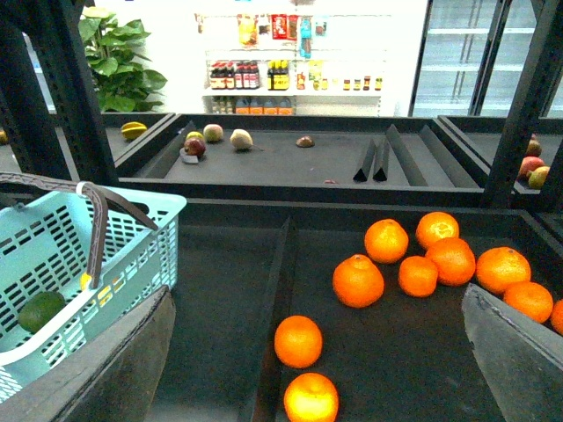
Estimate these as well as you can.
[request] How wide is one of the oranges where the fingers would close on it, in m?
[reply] 0.071 meters
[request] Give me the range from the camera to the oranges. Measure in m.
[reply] 0.690 meters
